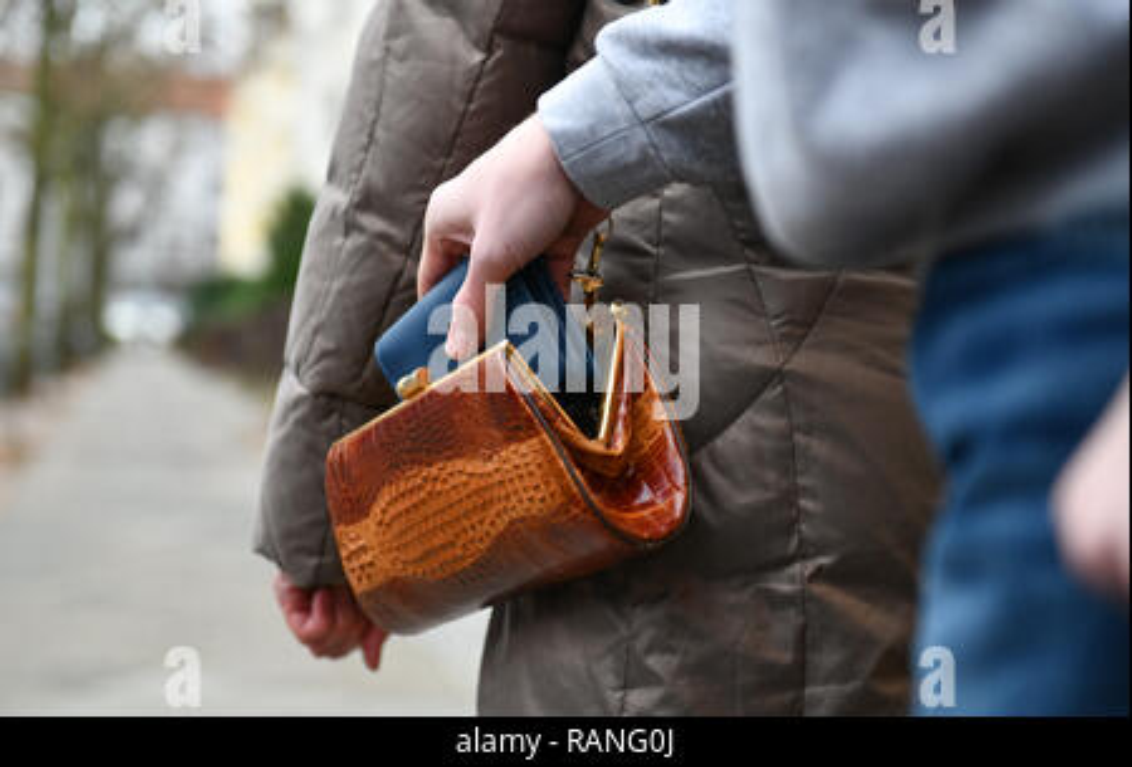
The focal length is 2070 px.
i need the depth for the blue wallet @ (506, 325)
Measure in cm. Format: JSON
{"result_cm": 116.3}
